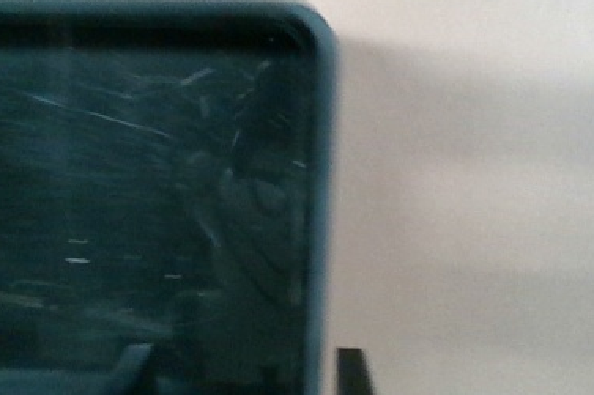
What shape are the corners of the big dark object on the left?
The one corner in view is rounded.
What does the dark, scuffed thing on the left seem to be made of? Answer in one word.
Plastic
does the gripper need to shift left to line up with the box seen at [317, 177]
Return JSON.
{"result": false}
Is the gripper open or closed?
Can't tell from this view
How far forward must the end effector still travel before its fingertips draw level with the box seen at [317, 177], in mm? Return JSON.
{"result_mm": 80}
